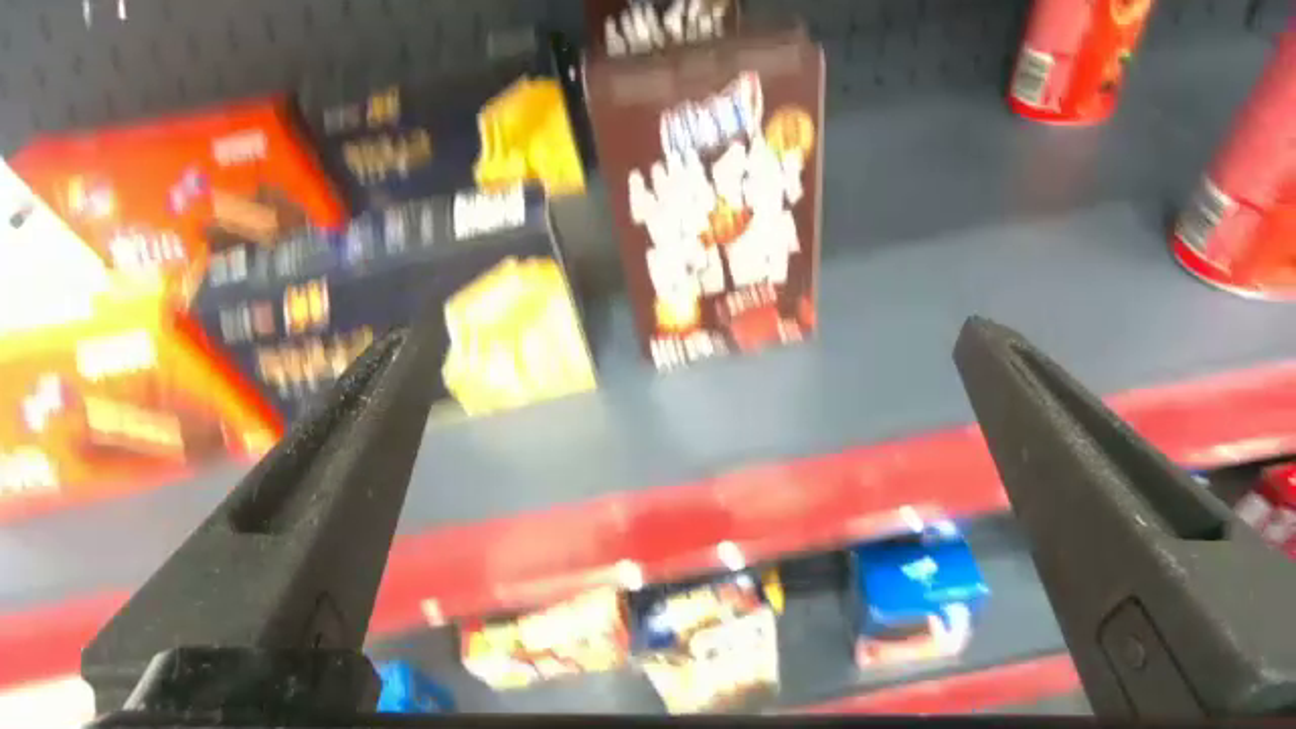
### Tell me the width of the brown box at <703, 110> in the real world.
That'd be about 9.0cm.

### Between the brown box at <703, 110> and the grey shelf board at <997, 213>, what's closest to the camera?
That's the brown box.

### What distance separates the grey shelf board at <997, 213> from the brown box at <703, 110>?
23.4cm or so.

